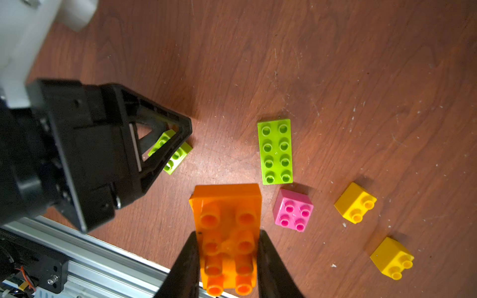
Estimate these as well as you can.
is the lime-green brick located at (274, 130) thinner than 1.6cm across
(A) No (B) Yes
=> (A)
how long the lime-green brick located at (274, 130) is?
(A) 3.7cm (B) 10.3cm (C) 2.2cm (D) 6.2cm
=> (D)
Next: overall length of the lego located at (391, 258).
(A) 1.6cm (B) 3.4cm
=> (B)
